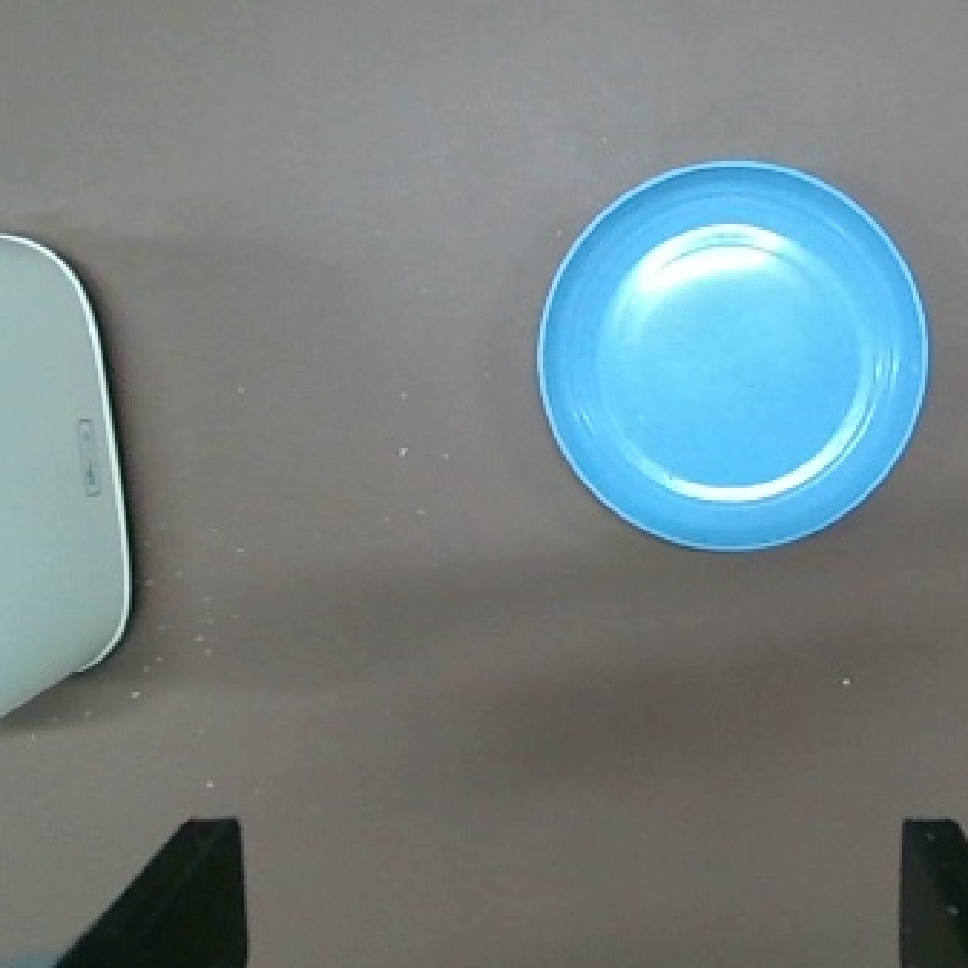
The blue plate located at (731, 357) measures 8 inches across.
